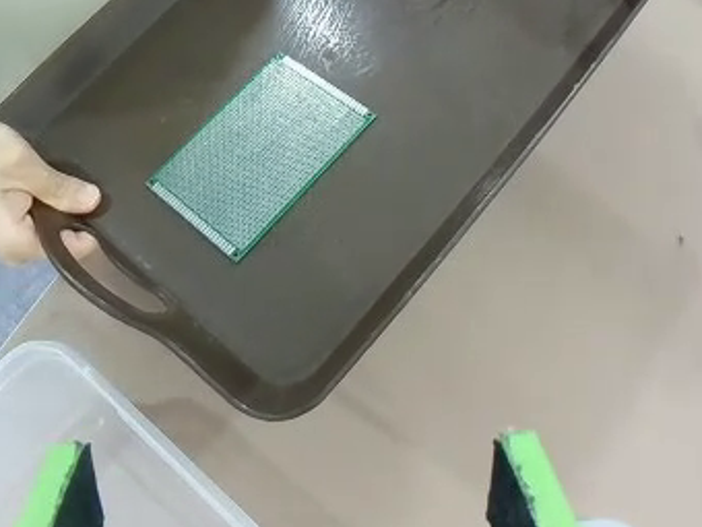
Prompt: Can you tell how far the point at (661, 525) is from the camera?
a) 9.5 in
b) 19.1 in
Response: b)

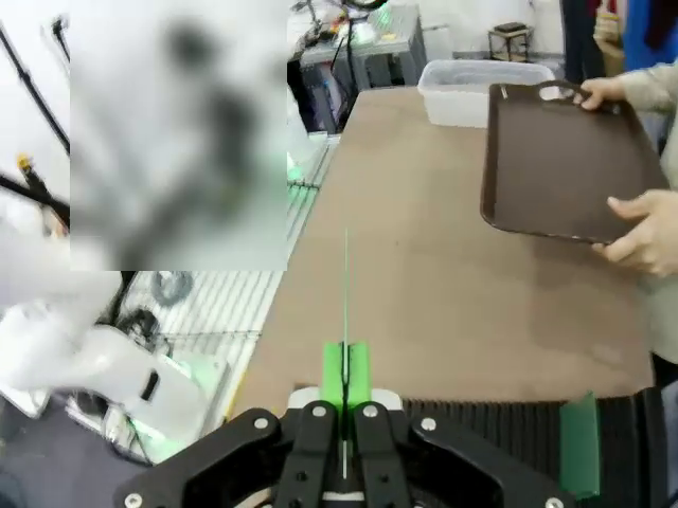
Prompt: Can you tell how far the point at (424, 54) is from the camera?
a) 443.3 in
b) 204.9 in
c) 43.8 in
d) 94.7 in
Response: d)

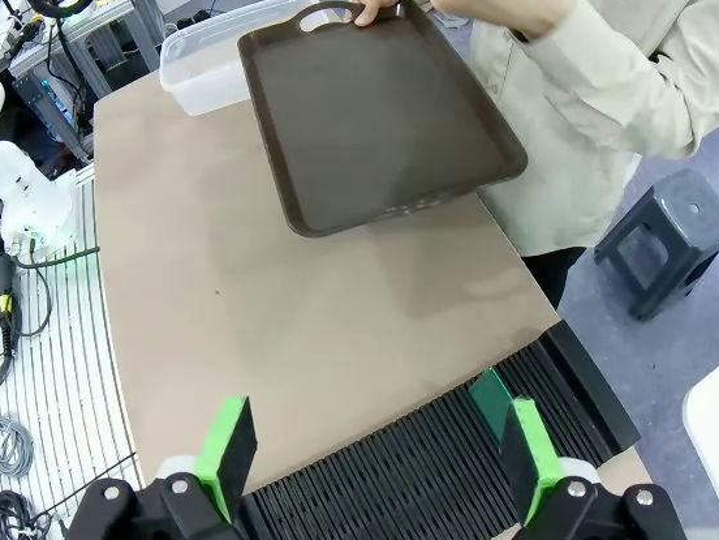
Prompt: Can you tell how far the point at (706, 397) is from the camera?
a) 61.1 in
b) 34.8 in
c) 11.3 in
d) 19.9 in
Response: d)

